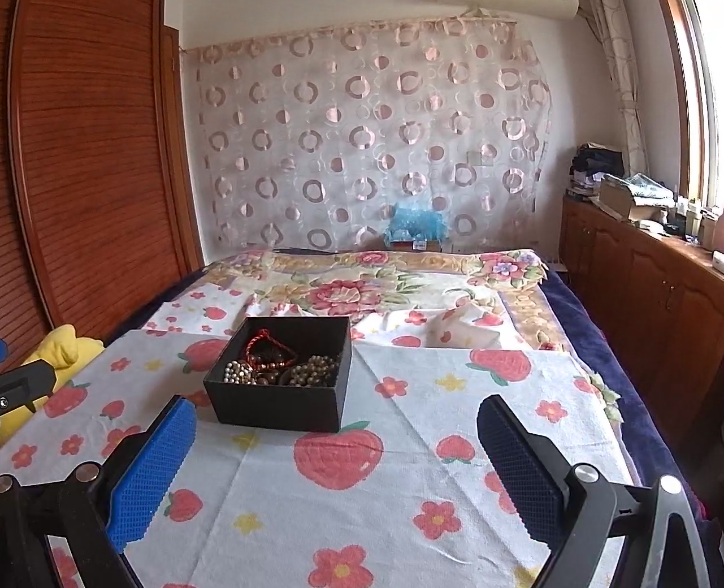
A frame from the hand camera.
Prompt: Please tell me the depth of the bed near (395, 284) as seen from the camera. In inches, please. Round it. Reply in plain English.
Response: The distance from the camera to the bed near (395, 284) is 51 inches.

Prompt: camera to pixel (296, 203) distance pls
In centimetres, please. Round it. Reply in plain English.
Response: The z-distance from the camera to pixel (296, 203) is 215 centimetres.

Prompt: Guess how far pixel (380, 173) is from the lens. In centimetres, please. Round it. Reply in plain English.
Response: The camera sees pixel (380, 173) at a depth of 204 centimetres.

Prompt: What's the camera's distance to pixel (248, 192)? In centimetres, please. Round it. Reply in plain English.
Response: The camera sees pixel (248, 192) at a depth of 215 centimetres.

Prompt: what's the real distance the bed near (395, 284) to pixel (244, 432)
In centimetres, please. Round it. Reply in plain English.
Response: The distance from the bed near (395, 284) to pixel (244, 432) is 102 centimetres.

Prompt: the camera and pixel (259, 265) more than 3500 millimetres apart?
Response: no

